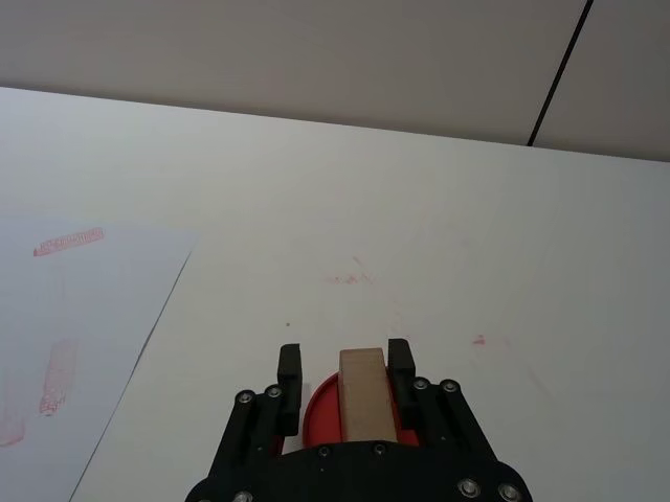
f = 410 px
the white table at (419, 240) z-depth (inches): 11.5
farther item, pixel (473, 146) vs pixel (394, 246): pixel (473, 146)
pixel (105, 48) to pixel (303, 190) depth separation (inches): 2.5
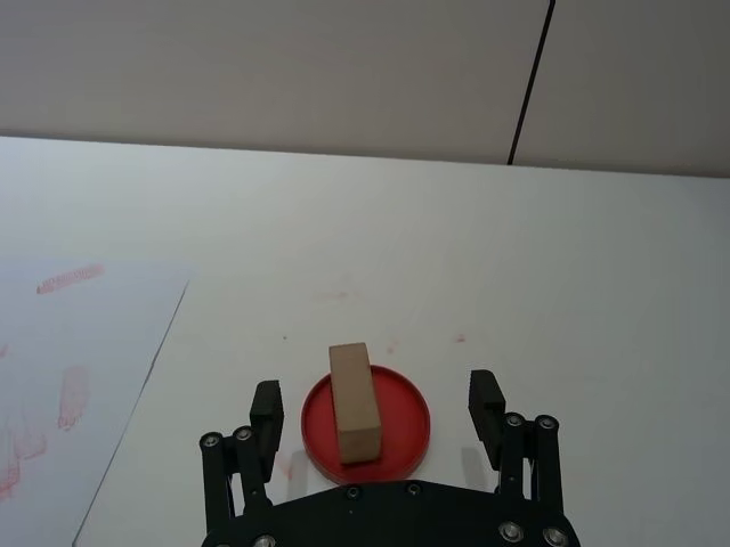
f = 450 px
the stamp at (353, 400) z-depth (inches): 8.2
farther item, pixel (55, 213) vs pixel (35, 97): pixel (35, 97)
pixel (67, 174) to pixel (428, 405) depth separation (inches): 5.3
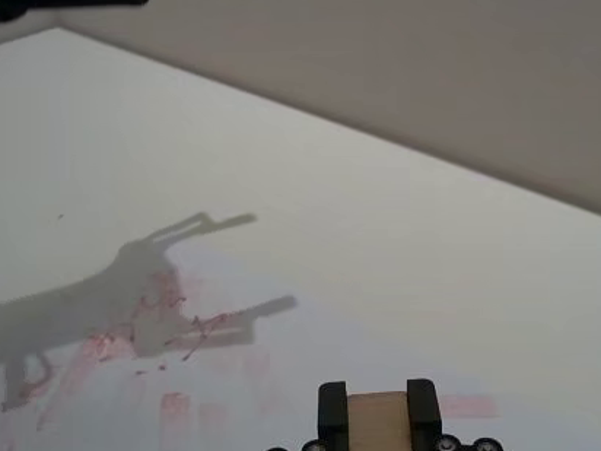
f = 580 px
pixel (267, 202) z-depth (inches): 15.5
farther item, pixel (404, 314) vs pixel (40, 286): pixel (40, 286)
